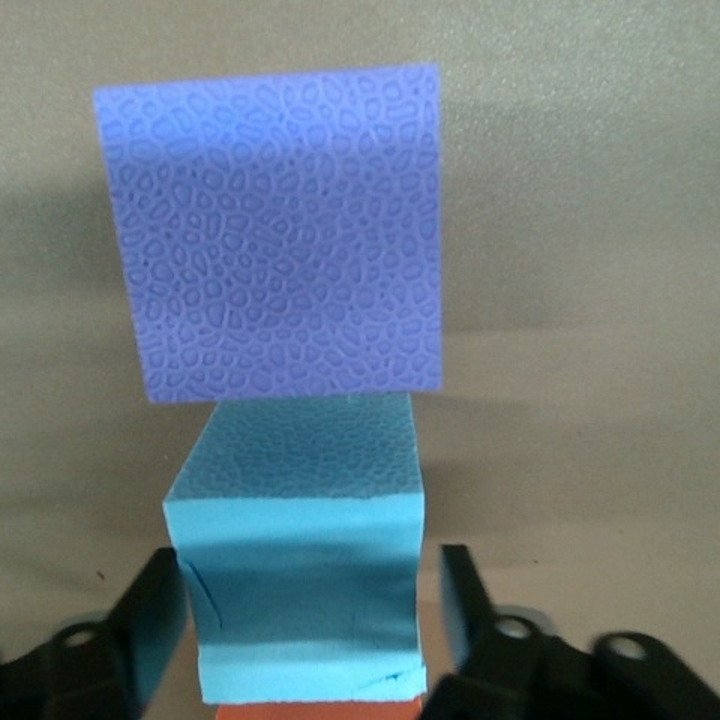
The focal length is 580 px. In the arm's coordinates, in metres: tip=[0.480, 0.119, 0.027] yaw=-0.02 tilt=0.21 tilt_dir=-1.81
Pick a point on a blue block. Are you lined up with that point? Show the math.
Blue block: at (294, 600)
Going straight down, the gripper lands at: (313, 573)
Error right in the image ≈ 0.000 m
Error up in the image ≈ 0.017 m, after correcting for the viewing angle (in raw pixels, the point is below the landing spot)
Image right, in the arm's axes = (cos(yaw), sin(yaw)) = (cos(-0.02), sin(-0.02)) = (1.000, -0.020)
Image up, in the arm's axes = (-sin(yaw), cos(yaw)) = (0.020, 1.000)
Move = error right · image right + error up · image up = 0.000 · (1.000, -0.020) + 0.017 · (0.020, 1.000) = (0.000, 0.017) m
Goal = tip + move = (0.480, 0.119) + (0.000, 0.017) = (0.480, 0.136) m
Distance to move = √(0.000² + 0.017²) = 0.017 m
Lined up (within 0.02 m)? 0.017 < 0.02, so yes
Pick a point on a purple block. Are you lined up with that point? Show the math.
Purple block: at (273, 234)
Going straight down, the gripper lands at: (313, 573)
Error right in the image ≈ -0.001 m
Error up in the image ≈ 0.098 m
Image right, in the arm's axes = (cos(yaw), sin(yaw)) = (cos(-0.02), sin(-0.02)) = (1.000, -0.020)
Image up, in the arm's axes = (-sin(yaw), cos(yaw)) = (0.020, 1.000)
Move = error right · image right + error up · image up = -0.001 · (1.000, -0.020) + 0.098 · (0.020, 1.000) = (0.001, 0.098) m
Goal = tip + move = (0.480, 0.119) + (0.001, 0.098) = (0.481, 0.217) m
Distance to move = √(0.001² + 0.098²) = 0.098 m
Lined up (within 0.02 m)? 0.098 ≥ 0.02, so no
